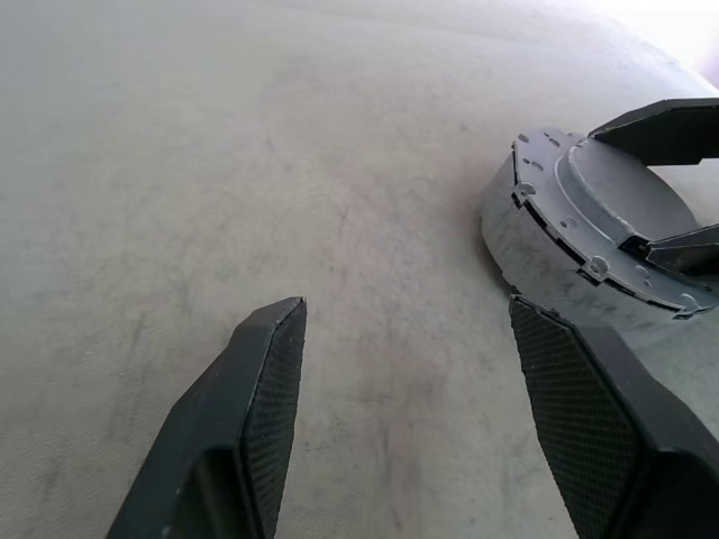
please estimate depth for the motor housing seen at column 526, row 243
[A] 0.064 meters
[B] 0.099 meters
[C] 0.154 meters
C
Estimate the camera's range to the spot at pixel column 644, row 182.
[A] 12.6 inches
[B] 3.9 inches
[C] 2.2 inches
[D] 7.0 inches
D
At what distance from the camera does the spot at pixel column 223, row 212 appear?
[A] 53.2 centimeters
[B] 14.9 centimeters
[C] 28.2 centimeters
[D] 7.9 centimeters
B
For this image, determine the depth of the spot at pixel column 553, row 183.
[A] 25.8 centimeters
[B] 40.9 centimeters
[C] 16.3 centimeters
C
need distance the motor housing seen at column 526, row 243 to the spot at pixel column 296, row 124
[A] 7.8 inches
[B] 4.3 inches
B
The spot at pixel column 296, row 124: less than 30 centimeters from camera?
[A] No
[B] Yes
B
